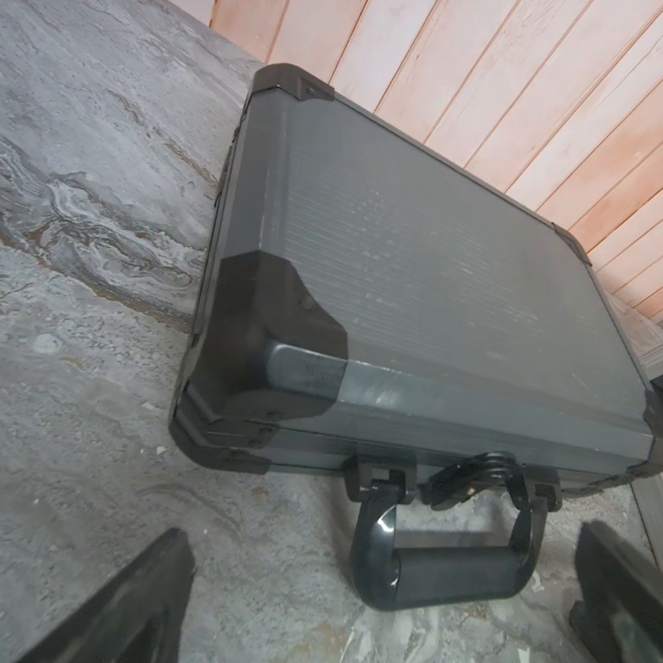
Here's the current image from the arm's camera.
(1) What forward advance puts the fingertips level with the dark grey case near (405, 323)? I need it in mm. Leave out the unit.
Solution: 94
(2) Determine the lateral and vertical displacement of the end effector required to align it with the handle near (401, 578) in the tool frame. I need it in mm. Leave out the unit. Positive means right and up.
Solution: 8, -103
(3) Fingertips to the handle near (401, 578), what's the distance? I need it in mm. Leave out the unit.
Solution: 117
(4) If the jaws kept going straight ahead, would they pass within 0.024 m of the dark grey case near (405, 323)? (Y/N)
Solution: Y
